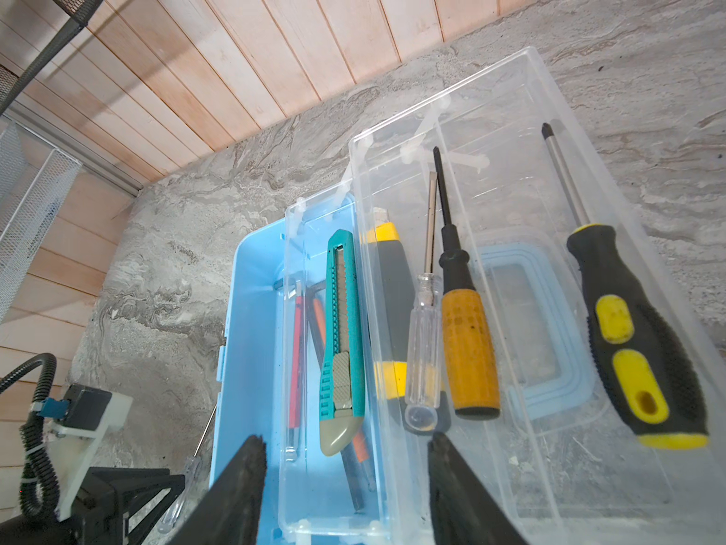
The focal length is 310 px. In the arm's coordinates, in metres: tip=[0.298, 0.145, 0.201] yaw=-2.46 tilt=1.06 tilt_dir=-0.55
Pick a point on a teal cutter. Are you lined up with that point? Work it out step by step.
Teal cutter: pixel (339, 333)
Going straight down, the gripper lands at: (462, 451)
Offset right in the image ≈ -0.059 m
Offset up in the image ≈ 0.073 m
Image right, in the arm's axes = (cos(yaw), sin(yaw)) = (cos(-2.46), sin(-2.46)) = (-0.777, -0.630)
Image up, in the arm's axes = (-sin(yaw), cos(yaw)) = (0.630, -0.777)
Move = offset right × image right + offset up × image up = -0.059 × (-0.777, -0.630) + 0.073 × (0.630, -0.777) = (0.092, -0.020) m
New position = tip + move = (0.298, 0.145) + (0.092, -0.020) = (0.390, 0.125) m
Length of the move = √(0.092² + (-0.020)²) = 0.094 m
Lined up (within 0.02 m)? 0.094 ≥ 0.02, so no
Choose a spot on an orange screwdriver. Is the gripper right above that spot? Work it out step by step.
Orange screwdriver: pixel (469, 347)
Going straight down, the gripper lands at: (462, 451)
Offset right in the image ≈ 0.035 m
Offset up in the image ≈ 0.038 m
Image right, in the arm's axes = (cos(yaw), sin(yaw)) = (cos(-2.46), sin(-2.46)) = (-0.777, -0.630)
Image up, in the arm's axes = (-sin(yaw), cos(yaw)) = (0.630, -0.777)
Move = offset right × image right + offset up × image up = 0.035 × (-0.777, -0.630) + 0.038 × (0.630, -0.777) = (-0.003, -0.052) m
New position = tip + move = (0.298, 0.145) + (-0.003, -0.052) = (0.295, 0.093) m
Length of the move = √((-0.003)² + (-0.052)²) = 0.052 m
Lined up (within 0.02 m)? 0.052 ≥ 0.02, so no
